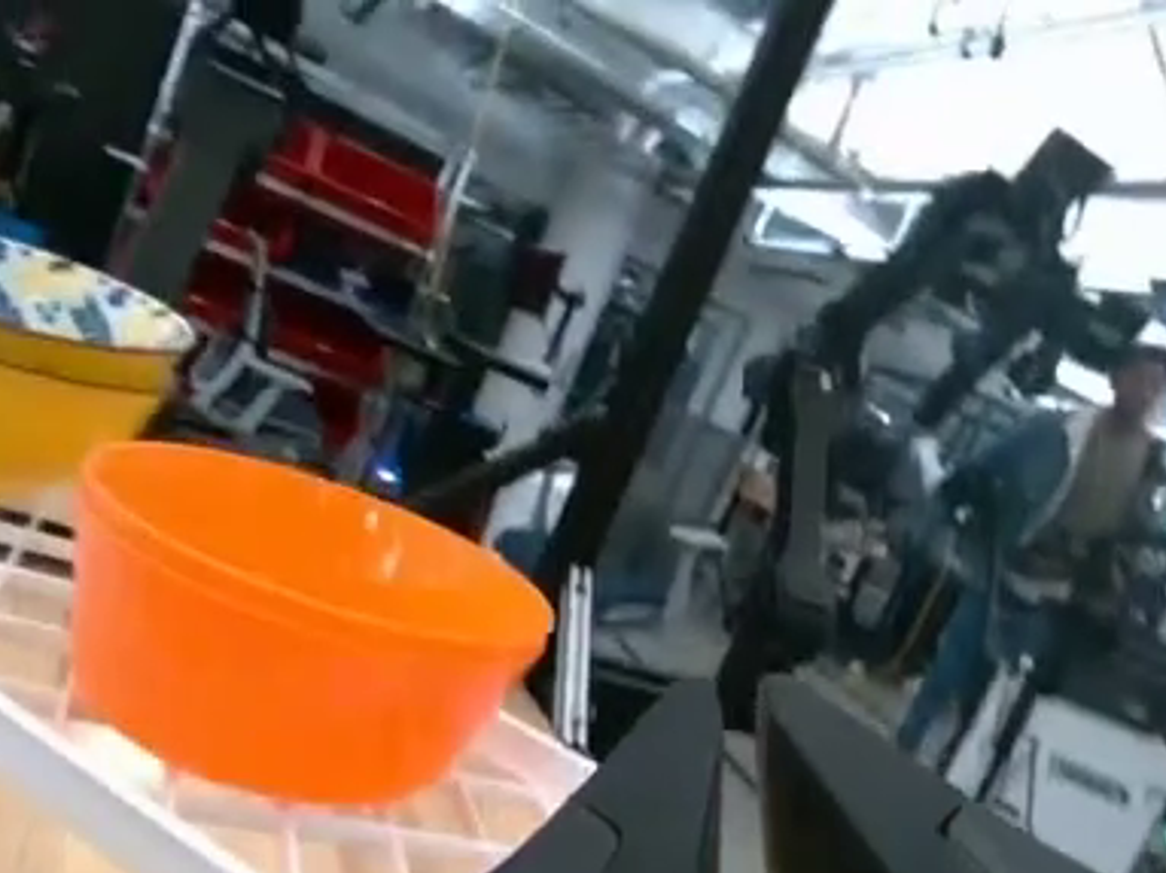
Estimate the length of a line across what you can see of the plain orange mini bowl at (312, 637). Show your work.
Real span ~ 9.7 cm
Opposite edges: (76, 566), (497, 706)
Span in pixels = sqrt((497 - 76)**2 + (706 - 566)**2) = 444 px
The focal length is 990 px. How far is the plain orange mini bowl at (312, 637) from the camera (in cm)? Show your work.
Depth = focal length * real span / span in pixels = 990 * 9.7 / 444 = 21.6 cm
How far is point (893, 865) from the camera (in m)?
0.07
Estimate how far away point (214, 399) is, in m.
3.78
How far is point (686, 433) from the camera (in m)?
3.20
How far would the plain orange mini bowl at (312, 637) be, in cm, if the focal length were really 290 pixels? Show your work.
Depth = focal length * real span / span in pixels = 290 * 9.7 / 444 = 6.3 cm
